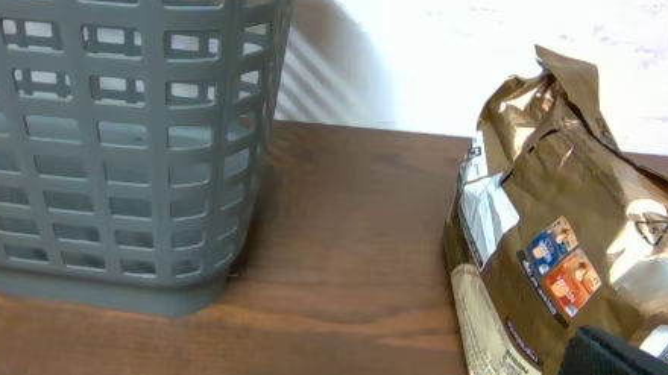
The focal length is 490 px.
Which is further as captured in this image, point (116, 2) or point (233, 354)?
point (233, 354)

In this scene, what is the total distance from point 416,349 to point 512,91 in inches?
6.75

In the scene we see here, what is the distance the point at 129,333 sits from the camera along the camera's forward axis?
30.3cm

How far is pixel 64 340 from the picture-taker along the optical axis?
290 millimetres

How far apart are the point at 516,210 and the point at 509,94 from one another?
7.4 centimetres

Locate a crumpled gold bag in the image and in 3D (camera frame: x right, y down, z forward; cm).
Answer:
(577, 274), at (10.6, 3.8, 23.1)

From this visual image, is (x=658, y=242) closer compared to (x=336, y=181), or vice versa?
(x=658, y=242)

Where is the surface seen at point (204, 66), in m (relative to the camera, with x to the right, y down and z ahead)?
(-0.057, -0.053, 0.211)

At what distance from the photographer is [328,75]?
1.965 ft

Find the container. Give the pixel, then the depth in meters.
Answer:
(47, 152), 0.224 meters

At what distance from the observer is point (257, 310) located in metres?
0.338

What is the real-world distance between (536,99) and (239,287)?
0.747ft

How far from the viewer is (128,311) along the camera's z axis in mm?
315

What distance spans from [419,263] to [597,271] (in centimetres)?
19.5

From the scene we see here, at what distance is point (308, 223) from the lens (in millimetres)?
437

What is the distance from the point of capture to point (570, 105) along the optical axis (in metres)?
0.266

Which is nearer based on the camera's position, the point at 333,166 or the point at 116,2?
the point at 116,2

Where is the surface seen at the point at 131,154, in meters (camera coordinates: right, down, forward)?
(-0.099, -0.016, 0.229)

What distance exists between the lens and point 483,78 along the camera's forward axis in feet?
1.993
